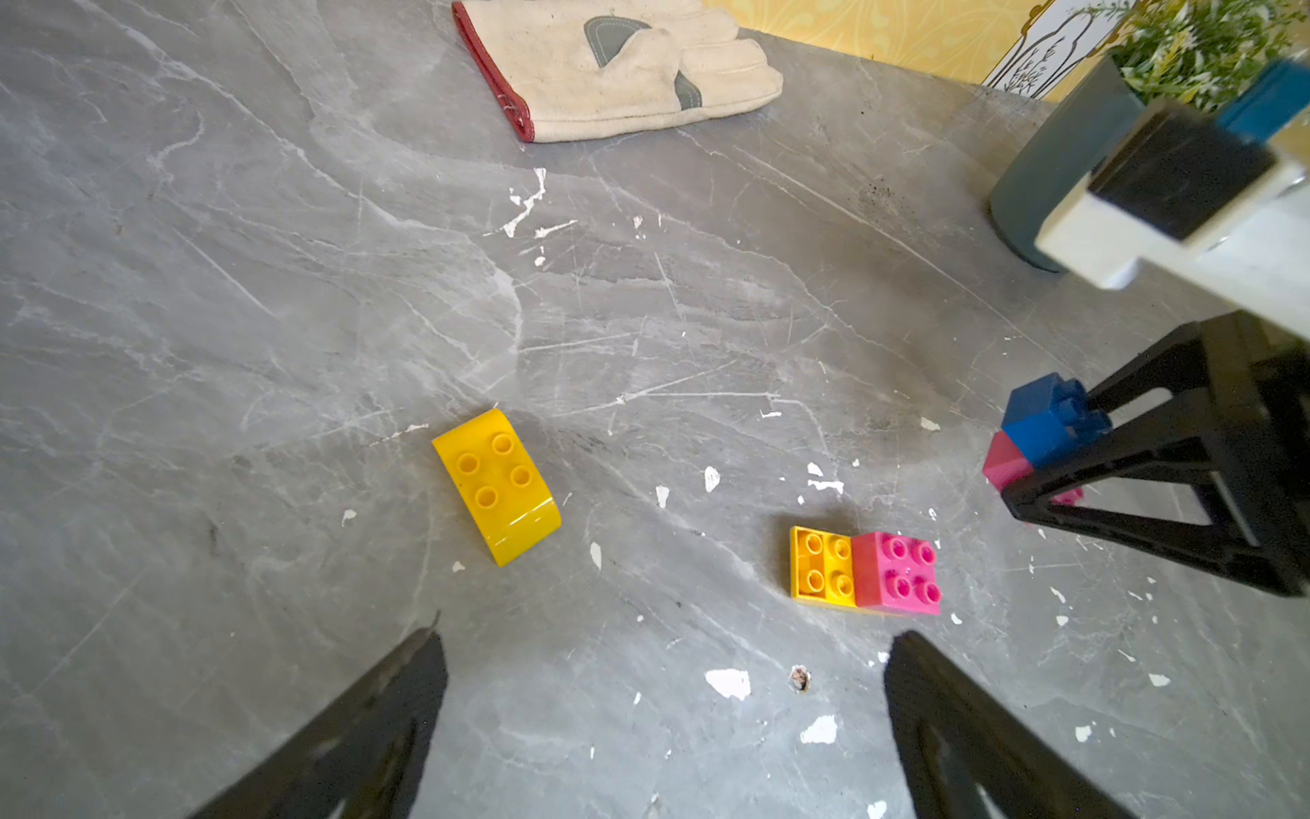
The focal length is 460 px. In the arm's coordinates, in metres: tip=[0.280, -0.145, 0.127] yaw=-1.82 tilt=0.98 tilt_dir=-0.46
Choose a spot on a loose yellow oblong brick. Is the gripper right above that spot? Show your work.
Loose yellow oblong brick: pixel (497, 486)
Where the gripper would land: (577, 653)
Gap right in the picture ≈ -0.041 m
Gap up in the picture ≈ 0.061 m
Picture right, in the arm's axes = (cos(yaw), sin(yaw)) = (cos(-1.82), sin(-1.82)) = (-0.247, -0.969)
Picture up, in the arm's axes = (-sin(yaw), cos(yaw)) = (0.969, -0.247)
Move = gap right × picture right + gap up × picture up = -0.041 × (-0.247, -0.969) + 0.061 × (0.969, -0.247) = (0.069, 0.025) m
New position = tip + move = (0.280, -0.145) + (0.069, 0.025) = (0.349, -0.120) m
Length of the move = √(0.069² + 0.025²) = 0.073 m
Lined up (within 0.02 m)? 0.073 ≥ 0.02, so no
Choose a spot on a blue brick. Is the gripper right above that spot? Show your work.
Blue brick: pixel (1050, 423)
Where the gripper would land: (577, 653)
Gap right in the picture ≈ 0.174 m
Gap up in the picture ≈ 0.077 m
Picture right, in the arm's axes = (cos(yaw), sin(yaw)) = (cos(-1.82), sin(-1.82)) = (-0.247, -0.969)
Picture up, in the arm's axes = (-sin(yaw), cos(yaw)) = (0.969, -0.247)
Move = gap right × picture right + gap up × picture up = 0.174 × (-0.247, -0.969) + 0.077 × (0.969, -0.247) = (0.032, -0.188) m
New position = tip + move = (0.280, -0.145) + (0.032, -0.188) = (0.312, -0.333) m
Length of the move = √(0.032² + (-0.188)²) = 0.191 m
Lined up (within 0.02 m)? 0.191 ≥ 0.02, so no
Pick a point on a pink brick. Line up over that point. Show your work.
Pink brick: pixel (1002, 466)
Where the gripper would land: (577, 653)
Gap right in the picture ≈ 0.175 m
Gap up in the picture ≈ 0.068 m
Picture right, in the arm's axes = (cos(yaw), sin(yaw)) = (cos(-1.82), sin(-1.82)) = (-0.247, -0.969)
Picture up, in the arm's axes = (-sin(yaw), cos(yaw)) = (0.969, -0.247)
Move = gap right × picture right + gap up × picture up = 0.175 × (-0.247, -0.969) + 0.068 × (0.969, -0.247) = (0.023, -0.186) m
New position = tip + move = (0.280, -0.145) + (0.023, -0.186) = (0.303, -0.331) m
Length of the move = √(0.023² + (-0.186)²) = 0.187 m
Lined up before the move (within 0.02 m)? 0.187 ≥ 0.02, so no
